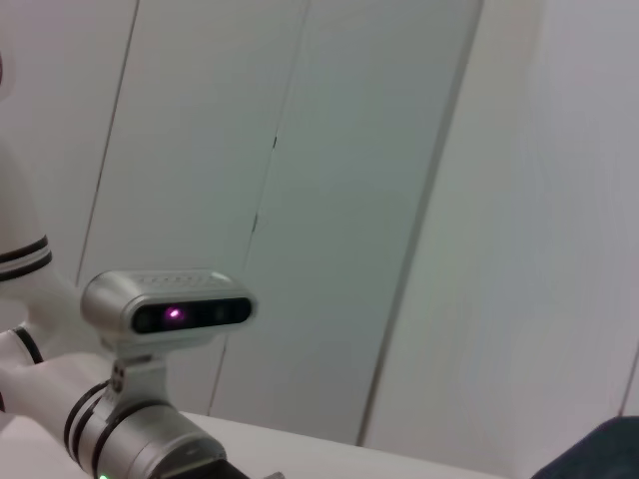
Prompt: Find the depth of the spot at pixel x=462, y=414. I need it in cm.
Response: Somewhere near 93.9 cm.

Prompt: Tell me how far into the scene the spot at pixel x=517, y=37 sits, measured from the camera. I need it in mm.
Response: I'd say 1015 mm.

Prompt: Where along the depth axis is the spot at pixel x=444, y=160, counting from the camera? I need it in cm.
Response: Roughly 123.8 cm.

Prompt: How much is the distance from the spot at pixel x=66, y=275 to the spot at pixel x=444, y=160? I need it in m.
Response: They're about 0.900 m apart.

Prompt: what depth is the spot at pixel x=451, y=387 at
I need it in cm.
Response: The depth is 99.3 cm.

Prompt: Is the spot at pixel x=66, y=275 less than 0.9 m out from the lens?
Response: nope

